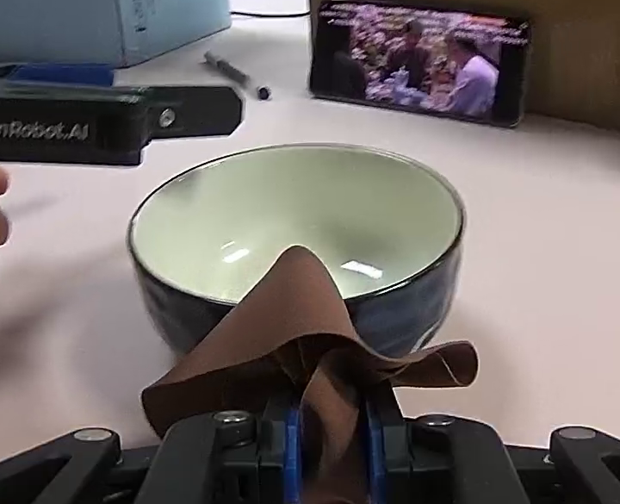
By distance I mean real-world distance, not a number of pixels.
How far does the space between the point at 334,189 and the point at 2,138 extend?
142 mm

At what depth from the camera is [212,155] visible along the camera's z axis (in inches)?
15.71

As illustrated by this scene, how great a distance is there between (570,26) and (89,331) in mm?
348

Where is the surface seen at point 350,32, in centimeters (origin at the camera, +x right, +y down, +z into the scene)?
(2.9, -16.1, 45.5)

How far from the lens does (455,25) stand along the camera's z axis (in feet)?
1.367

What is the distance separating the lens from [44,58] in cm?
64.2

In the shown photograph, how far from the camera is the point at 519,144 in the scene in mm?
392

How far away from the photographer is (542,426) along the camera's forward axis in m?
0.201

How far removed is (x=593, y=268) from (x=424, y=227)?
0.312 ft

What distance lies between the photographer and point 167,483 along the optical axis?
76 millimetres

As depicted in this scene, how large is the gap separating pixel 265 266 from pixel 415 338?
0.104 m

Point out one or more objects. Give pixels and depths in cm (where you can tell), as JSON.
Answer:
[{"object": "pen", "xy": [237, 75]}, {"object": "bowl", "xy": [296, 217], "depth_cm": 27.3}, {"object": "brown cloth", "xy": [296, 313], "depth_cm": 12.3}, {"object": "phone", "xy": [421, 58], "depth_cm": 43.3}]

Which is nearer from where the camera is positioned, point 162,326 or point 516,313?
point 162,326

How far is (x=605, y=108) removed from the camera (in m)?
0.403

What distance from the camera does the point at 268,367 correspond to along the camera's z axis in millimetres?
125

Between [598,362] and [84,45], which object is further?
[84,45]

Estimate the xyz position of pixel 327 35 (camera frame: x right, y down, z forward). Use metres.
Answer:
(0.013, -0.162, 0.465)

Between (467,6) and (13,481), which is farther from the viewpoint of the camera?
(467,6)
